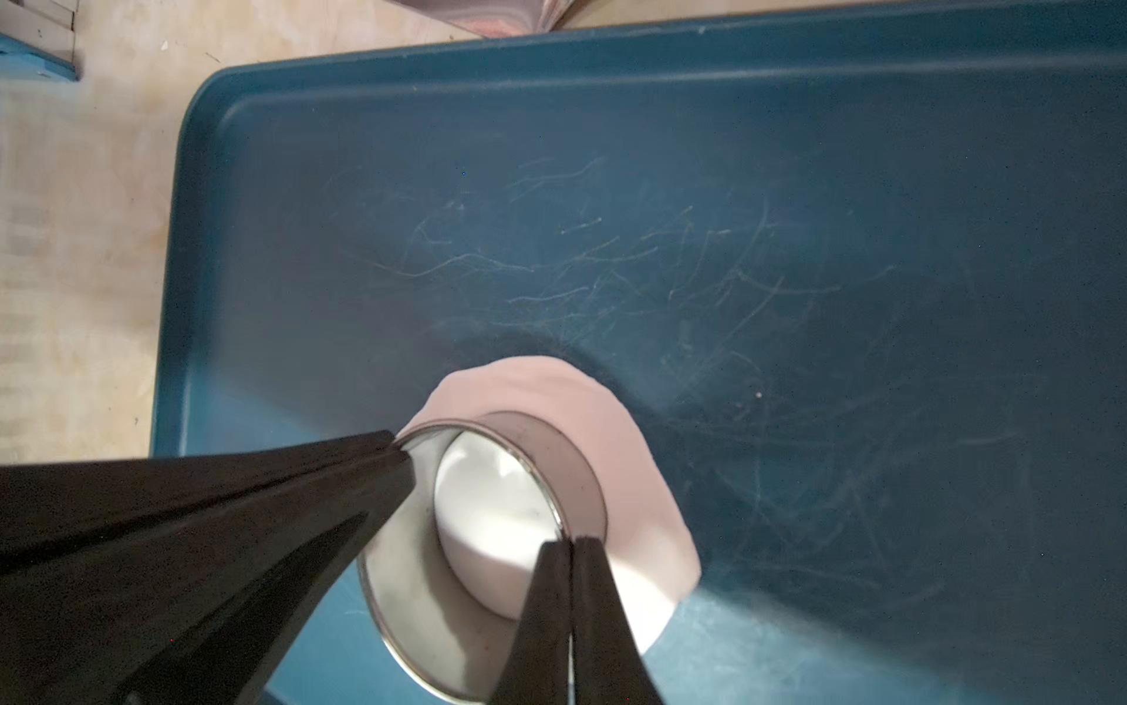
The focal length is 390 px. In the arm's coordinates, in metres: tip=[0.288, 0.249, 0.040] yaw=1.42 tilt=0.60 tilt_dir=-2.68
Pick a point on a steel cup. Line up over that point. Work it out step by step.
Steel cup: pixel (409, 585)
Where the gripper would land: (590, 540)
Error right in the picture ≈ -0.059 m
Error up in the picture ≈ -0.021 m
Picture right, in the arm's axes = (cos(yaw), sin(yaw)) = (cos(1.42), sin(1.42)) = (0.150, 0.989)
Picture up, in the arm's axes = (-sin(yaw), cos(yaw)) = (-0.989, 0.150)
Move = error right × picture right + error up × picture up = -0.059 × (0.150, 0.989) + (-0.021) × (-0.989, 0.150) = (0.012, -0.062) m
Goal = tip + move = (0.288, 0.249) + (0.012, -0.062) = (0.300, 0.187) m
Length of the move = √(0.012² + (-0.062)²) = 0.063 m
Lined up before moving (within 0.02 m)? 0.063 ≥ 0.02, so no
